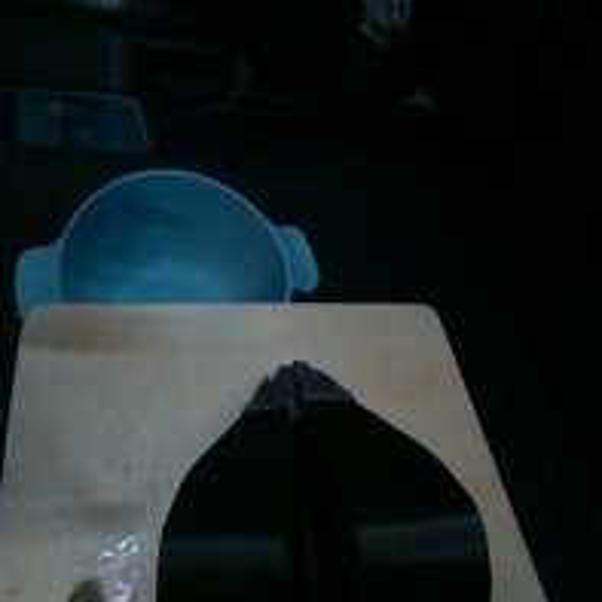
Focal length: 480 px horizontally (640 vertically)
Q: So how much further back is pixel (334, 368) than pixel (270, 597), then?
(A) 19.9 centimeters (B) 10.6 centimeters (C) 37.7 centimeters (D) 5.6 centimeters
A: B
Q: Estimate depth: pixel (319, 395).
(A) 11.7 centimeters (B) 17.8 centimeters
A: A
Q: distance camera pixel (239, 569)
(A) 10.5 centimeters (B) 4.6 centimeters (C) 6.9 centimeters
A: C
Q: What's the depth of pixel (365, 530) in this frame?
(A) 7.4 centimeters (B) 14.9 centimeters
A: A
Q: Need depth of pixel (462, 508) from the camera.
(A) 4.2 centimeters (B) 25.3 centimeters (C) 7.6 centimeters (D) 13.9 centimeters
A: C
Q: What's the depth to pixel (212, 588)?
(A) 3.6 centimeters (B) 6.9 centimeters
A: B
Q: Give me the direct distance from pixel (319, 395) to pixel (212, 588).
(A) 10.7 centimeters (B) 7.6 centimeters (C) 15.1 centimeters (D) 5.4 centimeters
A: D
